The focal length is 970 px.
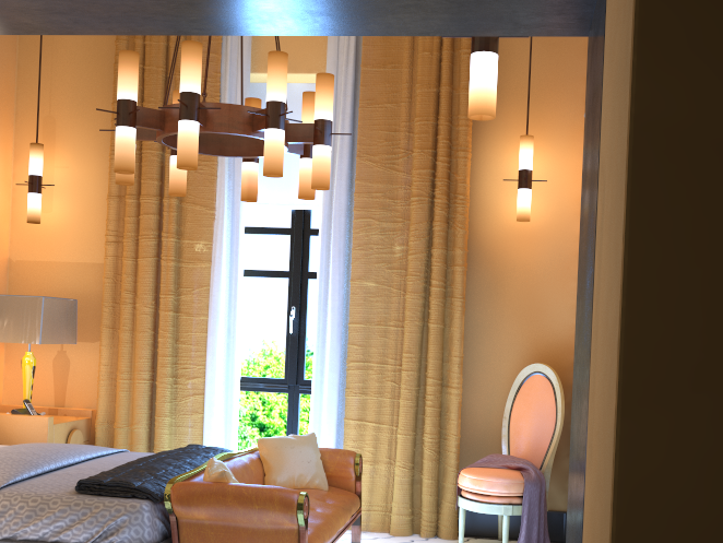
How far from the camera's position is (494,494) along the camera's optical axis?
5.49 metres

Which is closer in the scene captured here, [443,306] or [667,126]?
[667,126]

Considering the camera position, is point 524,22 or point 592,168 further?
point 524,22

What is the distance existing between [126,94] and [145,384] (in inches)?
101

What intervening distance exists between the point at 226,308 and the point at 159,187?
914 millimetres

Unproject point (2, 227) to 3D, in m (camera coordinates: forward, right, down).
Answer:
(6.76, -2.46, -0.29)

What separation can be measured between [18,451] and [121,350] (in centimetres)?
162

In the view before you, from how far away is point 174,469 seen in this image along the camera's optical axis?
4.62m

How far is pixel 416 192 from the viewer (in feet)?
20.3

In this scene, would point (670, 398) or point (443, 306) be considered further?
point (443, 306)

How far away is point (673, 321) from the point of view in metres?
1.47

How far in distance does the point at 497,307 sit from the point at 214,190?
201cm

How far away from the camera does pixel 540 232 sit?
6.26 m

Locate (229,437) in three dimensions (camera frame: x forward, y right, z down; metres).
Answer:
(6.41, -0.87, 1.10)

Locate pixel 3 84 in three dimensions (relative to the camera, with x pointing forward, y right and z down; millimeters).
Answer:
(6761, -2426, -1260)

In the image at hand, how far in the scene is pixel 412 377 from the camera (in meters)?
6.10

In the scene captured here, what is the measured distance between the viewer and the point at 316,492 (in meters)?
5.19

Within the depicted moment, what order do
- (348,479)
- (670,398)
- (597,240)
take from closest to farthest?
(670,398) → (597,240) → (348,479)

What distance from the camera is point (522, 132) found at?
6329 millimetres

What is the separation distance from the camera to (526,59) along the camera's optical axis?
636cm

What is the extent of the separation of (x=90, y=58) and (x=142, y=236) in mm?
1359

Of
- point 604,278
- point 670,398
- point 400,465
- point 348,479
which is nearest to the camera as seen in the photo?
point 670,398

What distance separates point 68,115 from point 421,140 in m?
2.49
